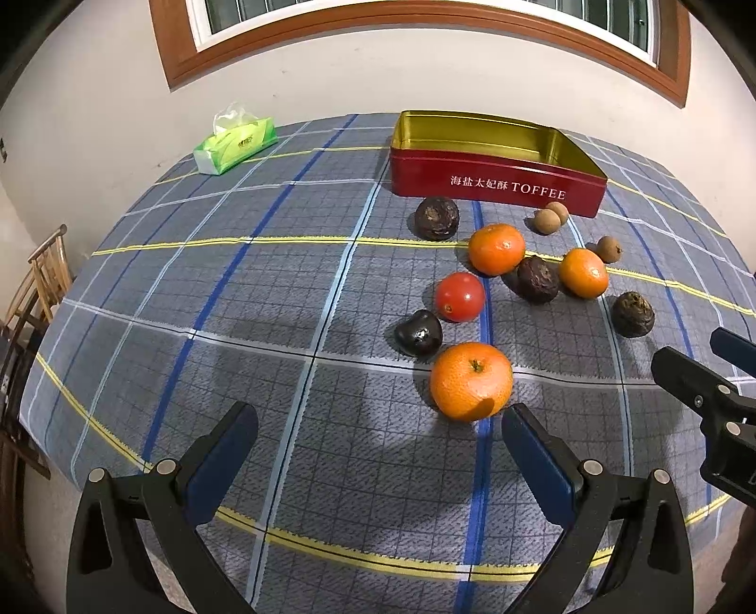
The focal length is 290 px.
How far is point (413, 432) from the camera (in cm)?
14.5
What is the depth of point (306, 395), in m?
0.163
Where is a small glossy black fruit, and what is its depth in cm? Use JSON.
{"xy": [418, 335], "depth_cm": 15.7}
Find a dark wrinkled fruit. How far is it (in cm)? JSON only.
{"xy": [437, 216], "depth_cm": 21.8}
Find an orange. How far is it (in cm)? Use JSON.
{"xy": [471, 378], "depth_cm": 12.8}
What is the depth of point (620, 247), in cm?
18.7
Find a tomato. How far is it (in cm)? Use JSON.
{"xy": [460, 295], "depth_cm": 16.6}
